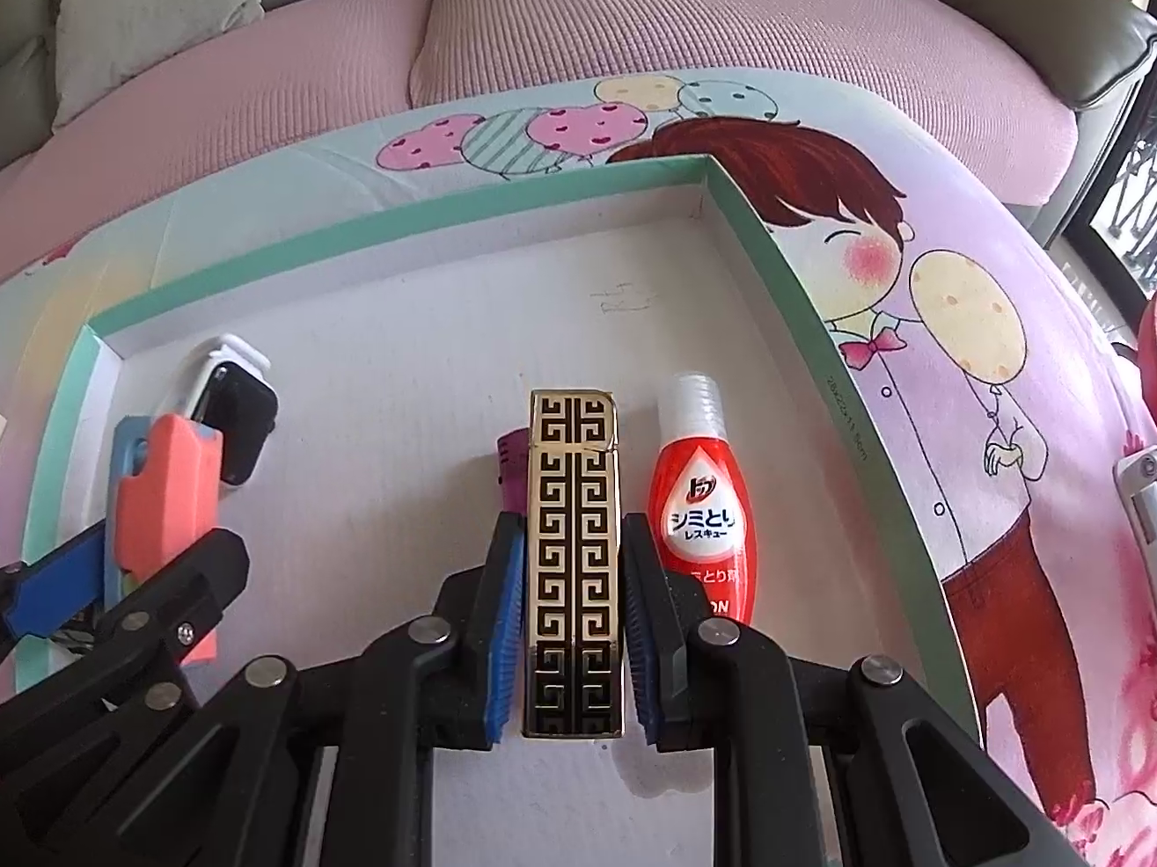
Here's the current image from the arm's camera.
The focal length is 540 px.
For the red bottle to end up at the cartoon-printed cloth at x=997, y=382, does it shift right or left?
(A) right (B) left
A
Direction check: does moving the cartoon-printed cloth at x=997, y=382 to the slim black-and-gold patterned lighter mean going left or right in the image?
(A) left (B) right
A
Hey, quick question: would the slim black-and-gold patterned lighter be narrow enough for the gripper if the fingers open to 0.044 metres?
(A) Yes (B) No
A
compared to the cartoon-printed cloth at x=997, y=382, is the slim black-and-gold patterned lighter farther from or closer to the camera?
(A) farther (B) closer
B
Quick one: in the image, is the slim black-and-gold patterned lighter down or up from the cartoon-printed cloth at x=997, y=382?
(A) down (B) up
A
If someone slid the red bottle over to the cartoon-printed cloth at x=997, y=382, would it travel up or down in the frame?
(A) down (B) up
B
